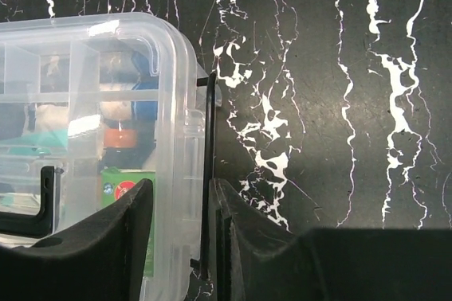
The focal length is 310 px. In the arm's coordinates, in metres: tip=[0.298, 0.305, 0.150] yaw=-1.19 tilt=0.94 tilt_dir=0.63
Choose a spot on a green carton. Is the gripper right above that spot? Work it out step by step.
Green carton: pixel (118, 181)
Where the gripper would land: (186, 182)
Gap right in the picture ≈ -0.037 m
Gap up in the picture ≈ 0.000 m
Picture right, in the arm's axes = (cos(yaw), sin(yaw)) = (cos(-1.19), sin(-1.19)) = (0.372, -0.928)
Picture up, in the arm's axes = (-sin(yaw), cos(yaw)) = (0.928, 0.372)
Move = gap right · picture right + gap up · picture up = -0.037 · (0.372, -0.928) + 0.000 · (0.928, 0.372) = (-0.014, 0.034) m
New position = tip + move = (0.298, 0.305) + (-0.014, 0.034) = (0.284, 0.339) m
Distance to move = √((-0.014)² + 0.034²) = 0.037 m
Lined up (within 0.02 m)? 0.037 ≥ 0.02, so no
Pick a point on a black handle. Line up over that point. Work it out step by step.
Black handle: pixel (22, 225)
Where the gripper would land: (186, 182)
Gap right in the picture ≈ -0.092 m
Gap up in the picture ≈ -0.026 m
Picture right, in the arm's axes = (cos(yaw), sin(yaw)) = (cos(-1.19), sin(-1.19)) = (0.372, -0.928)
Picture up, in the arm's axes = (-sin(yaw), cos(yaw)) = (0.928, 0.372)
Move = gap right · picture right + gap up · picture up = -0.092 · (0.372, -0.928) + (-0.026) · (0.928, 0.372) = (-0.058, 0.076) m
New position = tip + move = (0.298, 0.305) + (-0.058, 0.076) = (0.240, 0.381) m
Distance to move = √((-0.058)² + 0.076²) = 0.096 m
Lined up before moving (within 0.02 m)? 0.096 ≥ 0.02, so no
